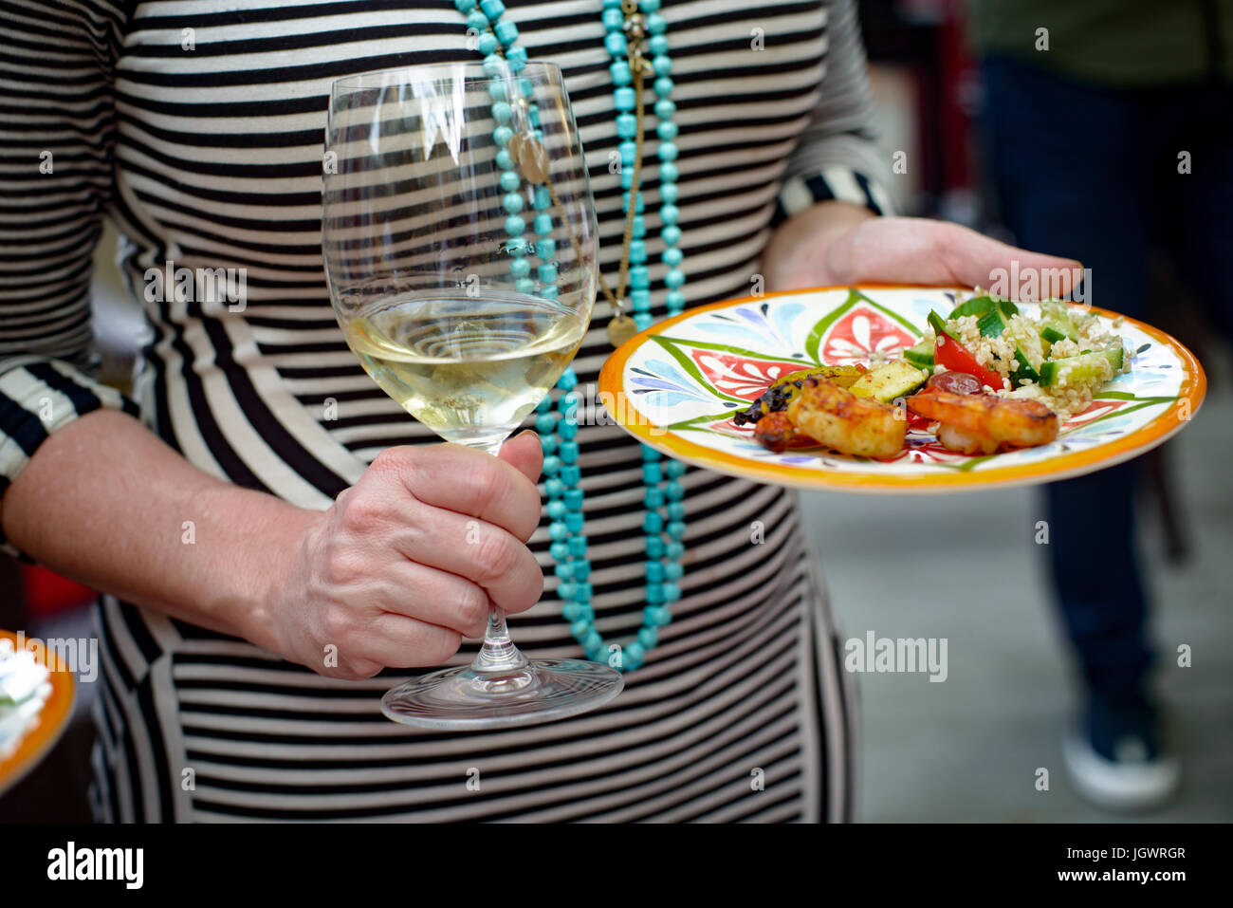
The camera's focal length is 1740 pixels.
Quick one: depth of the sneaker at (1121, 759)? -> 159.8 cm
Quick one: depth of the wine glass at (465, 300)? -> 61.8 cm
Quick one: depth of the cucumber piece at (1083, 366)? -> 69.4 cm
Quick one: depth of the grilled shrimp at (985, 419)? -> 65.4 cm
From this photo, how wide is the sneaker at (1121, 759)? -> 10.2 cm
